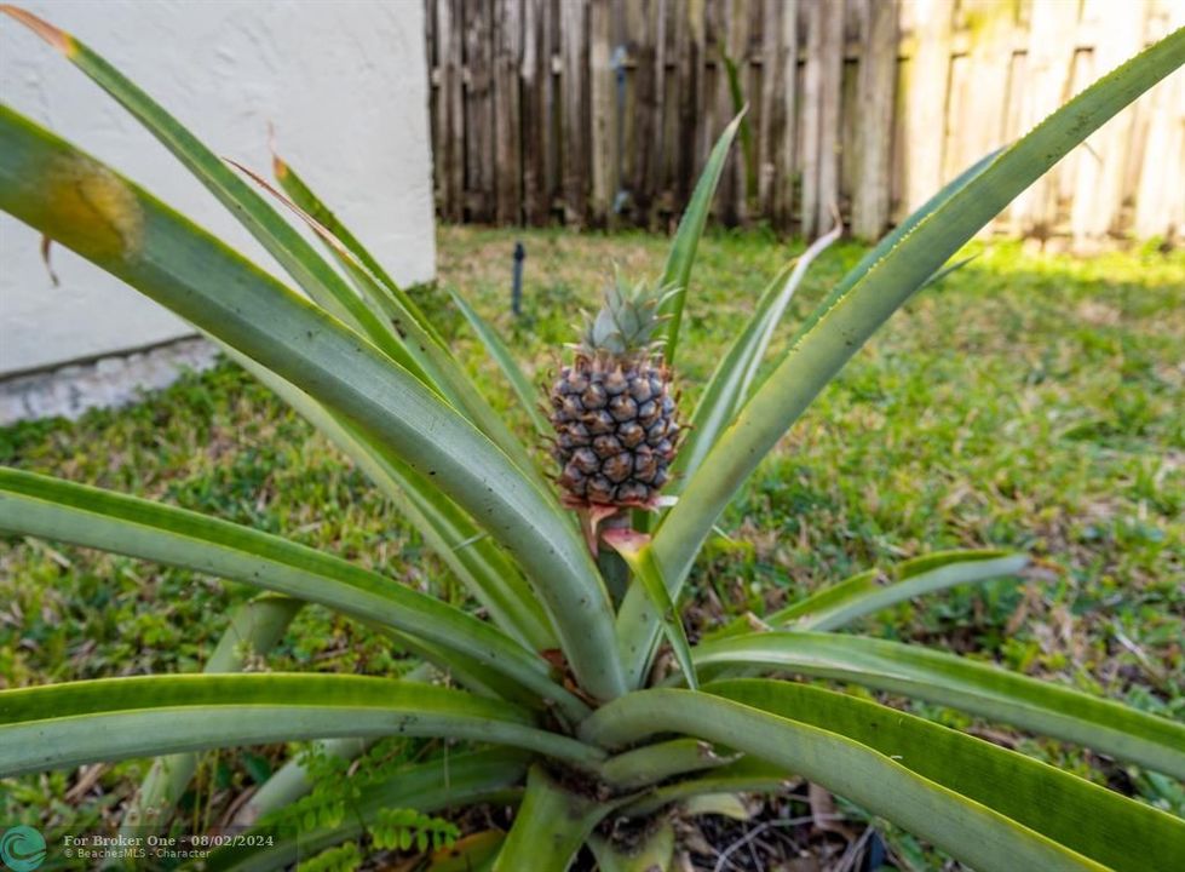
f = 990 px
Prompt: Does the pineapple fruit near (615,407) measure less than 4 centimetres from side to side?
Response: No

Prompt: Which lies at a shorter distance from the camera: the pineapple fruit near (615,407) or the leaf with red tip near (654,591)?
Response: leaf with red tip

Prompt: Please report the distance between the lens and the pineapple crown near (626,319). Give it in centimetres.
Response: 72.9

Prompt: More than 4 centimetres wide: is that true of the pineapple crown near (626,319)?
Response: Yes

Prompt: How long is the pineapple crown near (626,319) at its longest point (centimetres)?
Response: 8.0

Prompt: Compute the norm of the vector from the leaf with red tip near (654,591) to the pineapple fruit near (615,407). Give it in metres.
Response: 0.156

